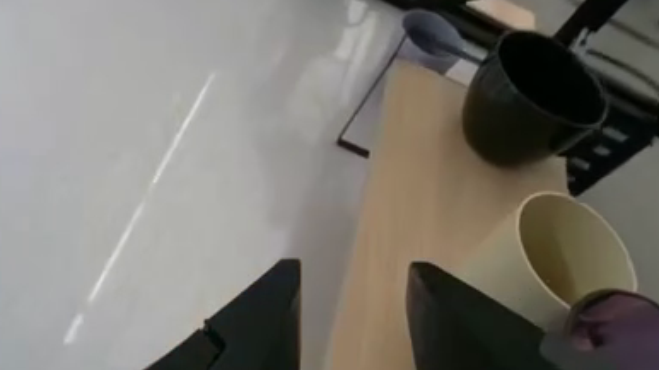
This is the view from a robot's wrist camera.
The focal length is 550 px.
1. Relative to the gripper in the camera image, which side does the black mug occupy, right or left?
right
2. In normalised coordinates running from -1 at the right edge to +1 at the left edge, is the beige cup's horizontal coordinate negative or positive?
negative
